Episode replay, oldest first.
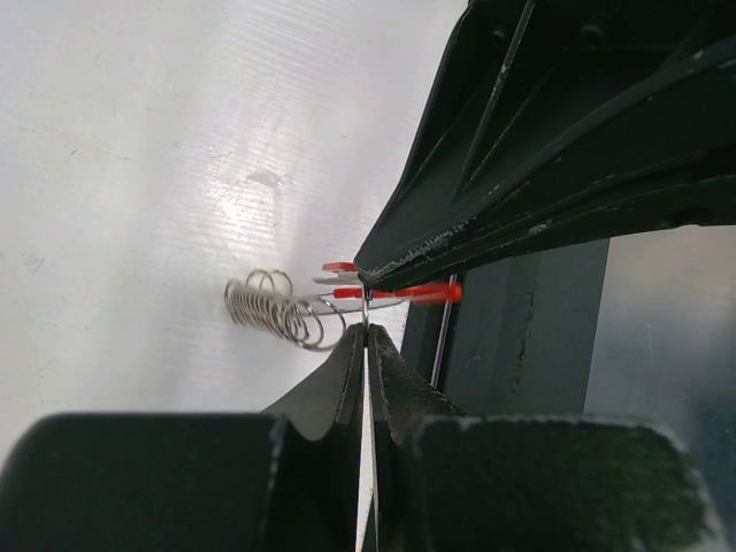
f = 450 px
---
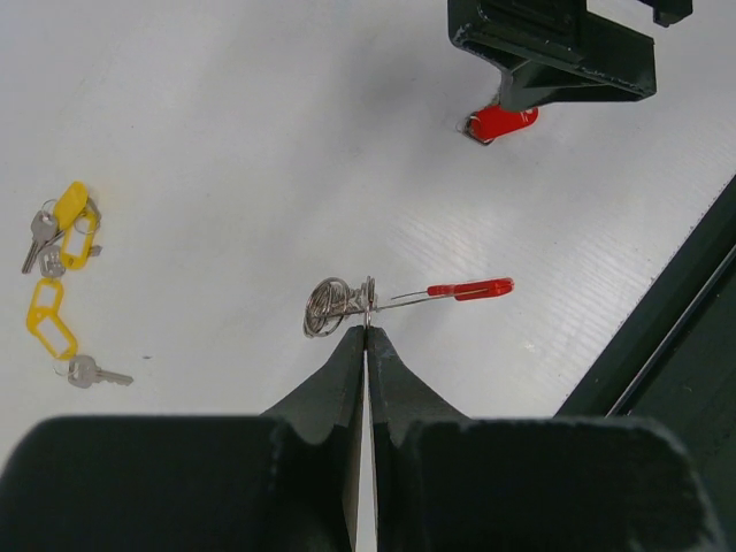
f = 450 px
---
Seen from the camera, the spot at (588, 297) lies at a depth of 31.9 cm.
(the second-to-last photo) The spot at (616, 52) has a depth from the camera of 9.3 cm.
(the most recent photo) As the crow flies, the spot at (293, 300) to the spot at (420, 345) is 9.9 cm.
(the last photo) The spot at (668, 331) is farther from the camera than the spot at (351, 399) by 23.0 cm.
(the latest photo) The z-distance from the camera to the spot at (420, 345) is 33.0 cm.
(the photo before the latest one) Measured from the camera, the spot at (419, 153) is 12.6 cm away.
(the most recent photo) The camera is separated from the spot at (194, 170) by 34.5 cm.
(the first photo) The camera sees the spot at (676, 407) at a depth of 39.9 cm.
